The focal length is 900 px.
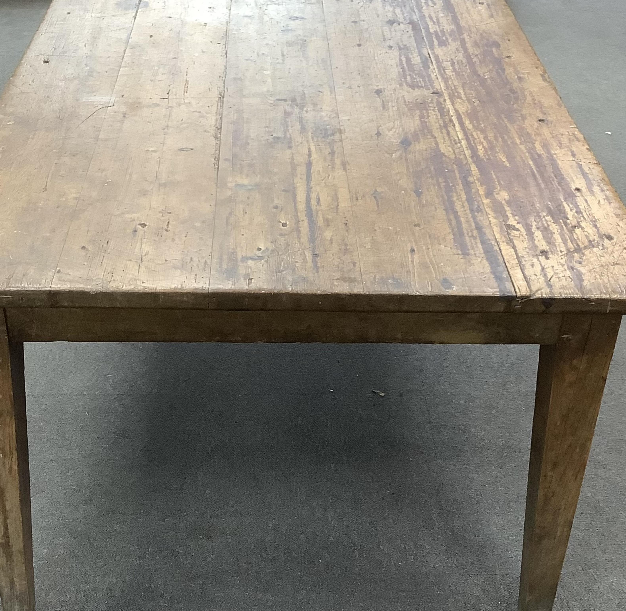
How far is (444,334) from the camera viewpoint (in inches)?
41.2

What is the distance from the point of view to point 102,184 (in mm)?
1135

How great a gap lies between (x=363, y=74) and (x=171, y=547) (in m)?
0.81

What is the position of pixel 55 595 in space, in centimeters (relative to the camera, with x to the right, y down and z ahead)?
(-38, 43, 133)

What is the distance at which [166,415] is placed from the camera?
165 cm

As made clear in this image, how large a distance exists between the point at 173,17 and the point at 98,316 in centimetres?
84

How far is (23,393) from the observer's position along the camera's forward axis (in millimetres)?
1129

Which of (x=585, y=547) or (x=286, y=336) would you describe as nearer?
(x=286, y=336)

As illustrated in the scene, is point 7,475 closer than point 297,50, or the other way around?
point 7,475

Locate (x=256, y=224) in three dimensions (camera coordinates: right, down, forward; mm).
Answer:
(-67, -97, 1072)

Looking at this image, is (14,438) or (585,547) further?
(585,547)

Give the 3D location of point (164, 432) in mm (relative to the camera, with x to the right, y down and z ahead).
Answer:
(-266, 229, 1608)

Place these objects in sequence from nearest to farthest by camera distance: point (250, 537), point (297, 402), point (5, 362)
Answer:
point (5, 362)
point (250, 537)
point (297, 402)

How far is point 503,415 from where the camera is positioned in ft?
5.51

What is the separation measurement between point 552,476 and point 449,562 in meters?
0.31

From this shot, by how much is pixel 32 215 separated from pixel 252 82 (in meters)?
0.49

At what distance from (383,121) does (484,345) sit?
721mm

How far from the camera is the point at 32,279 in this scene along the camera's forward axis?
0.97 m

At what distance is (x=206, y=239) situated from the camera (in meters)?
1.04

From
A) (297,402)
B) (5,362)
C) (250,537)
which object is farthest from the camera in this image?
(297,402)

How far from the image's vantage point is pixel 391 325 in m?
1.04

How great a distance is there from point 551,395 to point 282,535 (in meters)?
0.54

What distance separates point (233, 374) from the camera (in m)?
1.75
